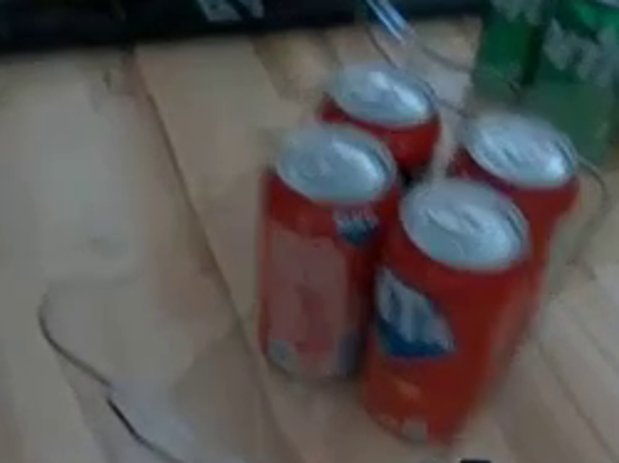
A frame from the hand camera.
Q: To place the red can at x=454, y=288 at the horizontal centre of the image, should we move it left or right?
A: left
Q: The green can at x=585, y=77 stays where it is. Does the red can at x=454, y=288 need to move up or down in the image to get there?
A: up
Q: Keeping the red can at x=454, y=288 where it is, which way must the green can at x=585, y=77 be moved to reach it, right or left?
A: left
